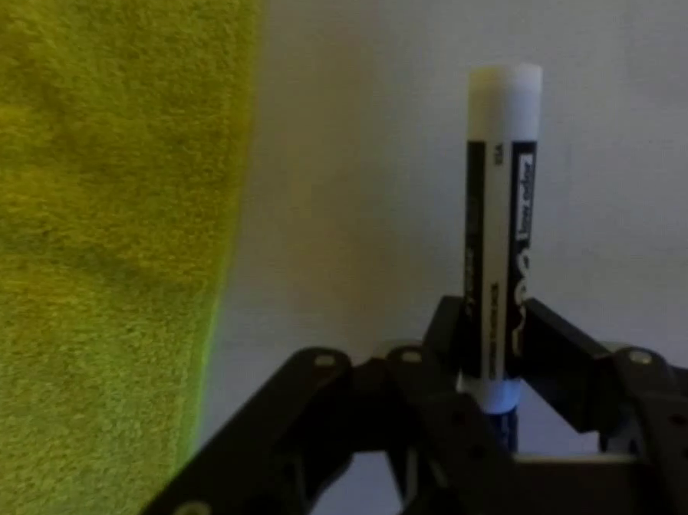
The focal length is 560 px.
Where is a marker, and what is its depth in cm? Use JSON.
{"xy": [505, 86], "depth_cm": 13.2}
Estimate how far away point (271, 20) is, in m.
0.175
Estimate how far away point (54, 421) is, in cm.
20.5
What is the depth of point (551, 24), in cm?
16.9
